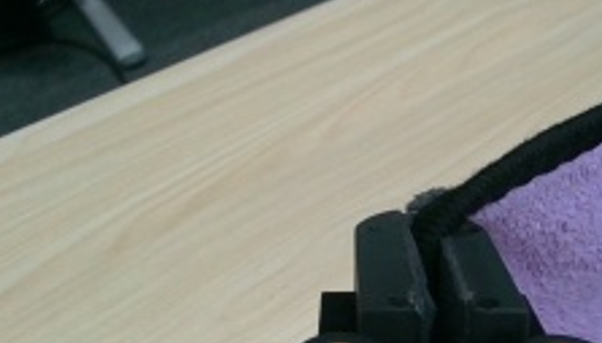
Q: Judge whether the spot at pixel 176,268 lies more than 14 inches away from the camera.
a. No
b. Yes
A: a
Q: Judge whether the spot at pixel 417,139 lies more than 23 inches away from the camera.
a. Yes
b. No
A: b
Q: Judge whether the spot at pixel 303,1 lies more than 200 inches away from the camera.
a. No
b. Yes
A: a
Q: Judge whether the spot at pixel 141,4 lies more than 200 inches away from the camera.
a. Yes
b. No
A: b
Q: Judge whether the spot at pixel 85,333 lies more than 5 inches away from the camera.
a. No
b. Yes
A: b
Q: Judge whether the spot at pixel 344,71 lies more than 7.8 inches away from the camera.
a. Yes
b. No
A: a
